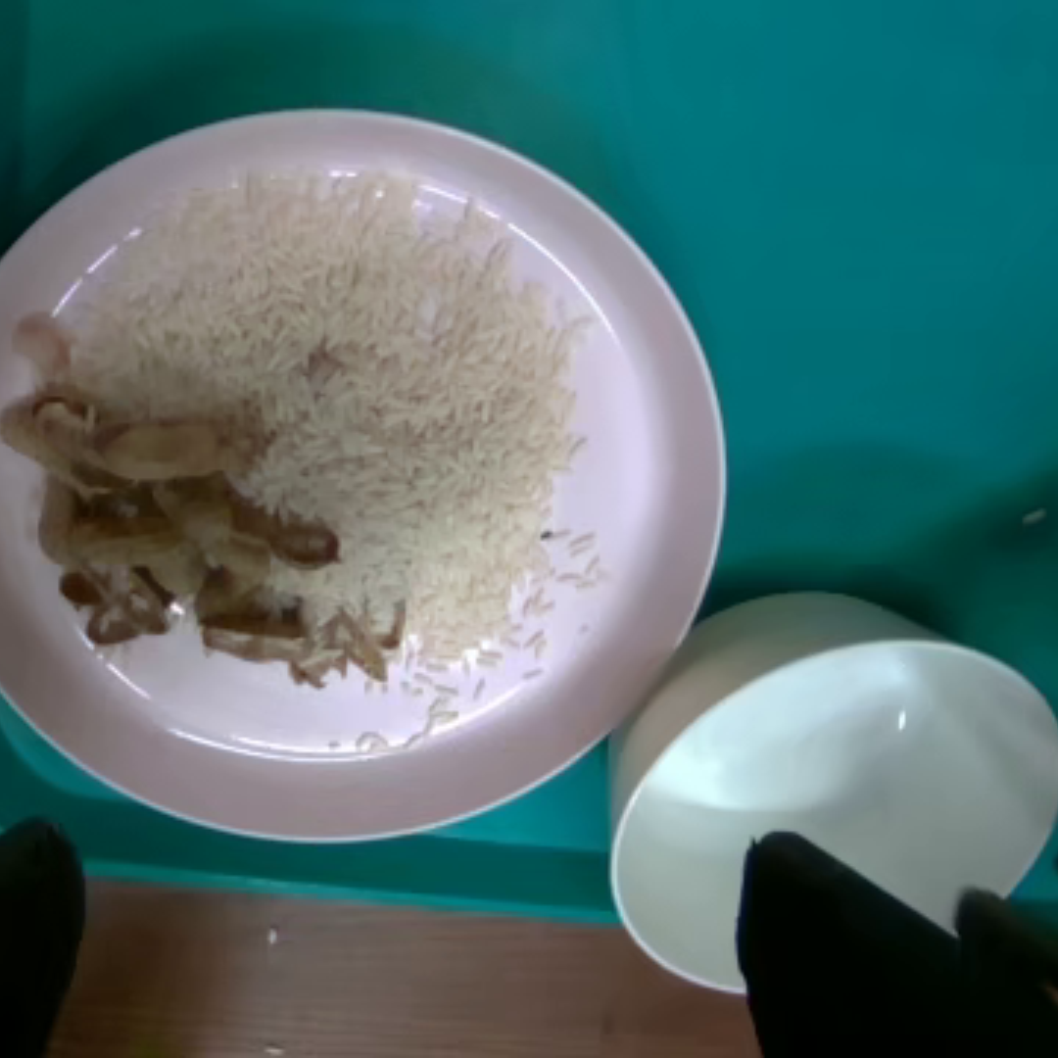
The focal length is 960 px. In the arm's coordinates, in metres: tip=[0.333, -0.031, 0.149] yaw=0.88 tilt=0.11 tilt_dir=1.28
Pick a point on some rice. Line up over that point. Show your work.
Rice: at (304, 312)
Going straight down, the gripper lands at: (351, 443)
Error right in the image ≈ -0.010 m
Error up in the image ≈ 0.029 m
Image right, in the arm's axes = (cos(yaw), sin(yaw)) = (cos(0.88), sin(0.88)) = (0.637, 0.771)
Image up, in the arm's axes = (-sin(yaw), cos(yaw)) = (-0.771, 0.637)
Move = error right * image right + error up * image up = -0.010 * (0.637, 0.771) + 0.029 * (-0.771, 0.637) = (-0.029, 0.011) m
Target = tip + move = (0.333, -0.031) + (-0.029, 0.011) = (0.304, -0.020) m
Length of the move = sqrt((-0.029)^2 + 0.011^2) = 0.031 m
Already lined up (within 0.02 m)? 0.031 >= 0.02, so no
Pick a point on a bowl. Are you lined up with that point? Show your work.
Bowl: at (839, 730)
Going straight down, the gripper lands at: (351, 443)
Error right in the image ≈ 0.144 m
Error up in the image ≈ -0.097 m
Image right, in the arm's axes = (cos(yaw), sin(yaw)) = (cos(0.88), sin(0.88)) = (0.637, 0.771)
Image up, in the arm's axes = (-sin(yaw), cos(yaw)) = (-0.771, 0.637)
Move = error right * image right + error up * image up = 0.144 * (0.637, 0.771) + (-0.097) * (-0.771, 0.637) = (0.167, 0.049) m
Target = tip + move = (0.333, -0.031) + (0.167, 0.049) = (0.500, 0.018) m
Length of the move = sqrt(0.167^2 + 0.049^2) = 0.174 m
Lined up (within 0.02 m)? 0.174 >= 0.02, so no
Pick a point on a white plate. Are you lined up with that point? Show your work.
White plate: at (265, 759)
Going straight down, the gripper lands at: (351, 443)
Error right in the image ≈ -0.025 m
Error up in the image ≈ -0.095 m
Image right, in the arm's axes = (cos(yaw), sin(yaw)) = (cos(0.88), sin(0.88)) = (0.637, 0.771)
Image up, in the arm's axes = (-sin(yaw), cos(yaw)) = (-0.771, 0.637)
Move = error right * image right + error up * image up = -0.025 * (0.637, 0.771) + (-0.095) * (-0.771, 0.637) = (0.057, -0.080) m
Target = tip + move = (0.333, -0.031) + (0.057, -0.080) = (0.390, -0.111) m
Length of the move = sqrt(0.057^2 + (-0.080)^2) = 0.098 m
Lined up (within 0.02 m)? 0.098 >= 0.02, so no
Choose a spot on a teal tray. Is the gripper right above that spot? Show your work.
Teal tray: at (983, 210)
Going straight down, the gripper lands at: (351, 443)
Error right in the image ≈ 0.153 m
Error up in the image ≈ 0.051 m
Image right, in the arm's axes = (cos(yaw), sin(yaw)) = (cos(0.88), sin(0.88)) = (0.637, 0.771)
Image up, in the arm's axes = (-sin(yaw), cos(yaw)) = (-0.771, 0.637)
Move = error right * image right + error up * image up = 0.153 * (0.637, 0.771) + 0.051 * (-0.771, 0.637) = (0.058, 0.150) m
Target = tip + move = (0.333, -0.031) + (0.058, 0.150) = (0.391, 0.119) m
Length of the move = sqrt(0.058^2 + 0.150^2) = 0.161 m
Lined up (within 0.02 m)? 0.161 >= 0.02, so no
